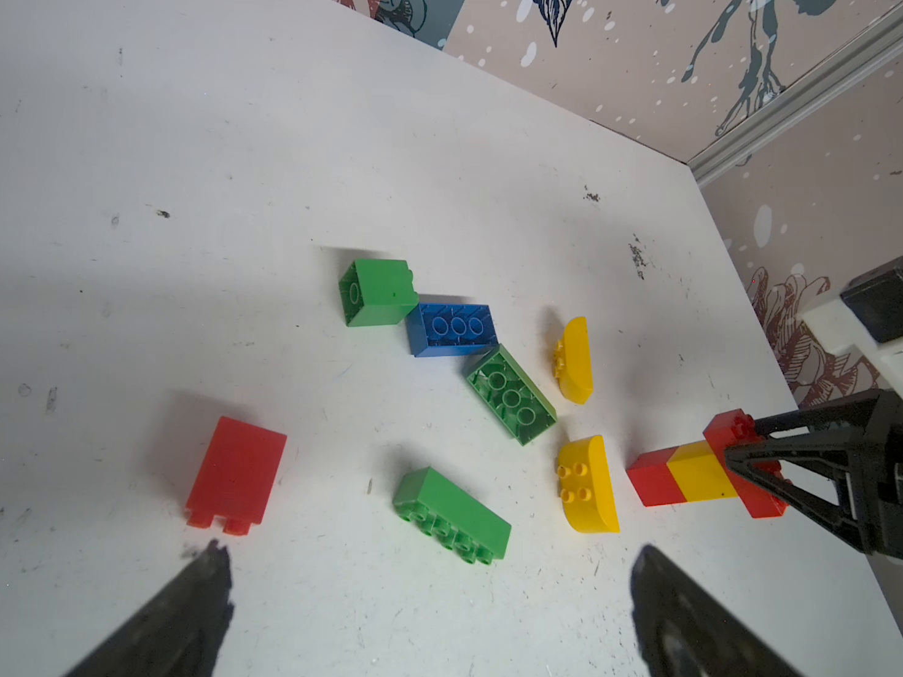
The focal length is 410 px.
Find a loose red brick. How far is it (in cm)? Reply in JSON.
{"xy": [236, 472], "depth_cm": 18.5}
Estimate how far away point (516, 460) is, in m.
0.307
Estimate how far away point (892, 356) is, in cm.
21.2
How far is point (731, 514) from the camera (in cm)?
42.0
